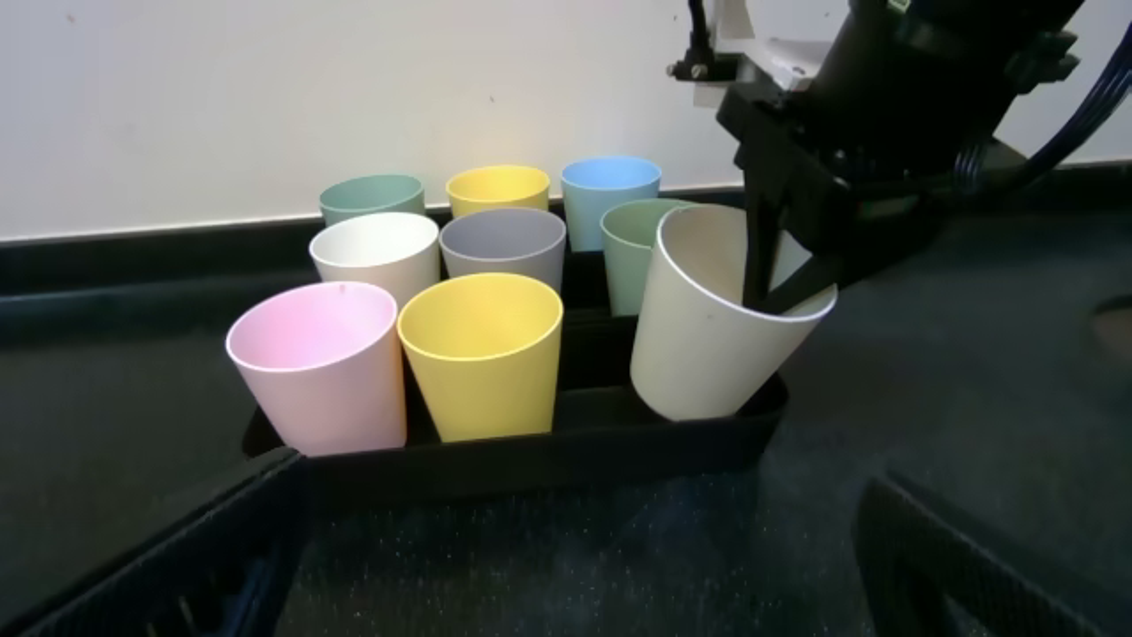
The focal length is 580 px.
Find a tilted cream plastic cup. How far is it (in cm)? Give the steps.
Location: (710, 345)
Edges: (649, 271), (773, 371)
Size in the image = √((773 - 649)² + (371 - 271)²) = 159 px
Physical size ≈ 6.8 cm
Distance = focal length × physical size / size in the image = 580 × 6.8 / 159 = 24.8 cm
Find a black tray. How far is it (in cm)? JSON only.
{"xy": [529, 455], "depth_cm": 26.4}
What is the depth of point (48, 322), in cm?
44.1
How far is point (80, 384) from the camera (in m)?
0.373
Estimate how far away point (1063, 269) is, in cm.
45.6
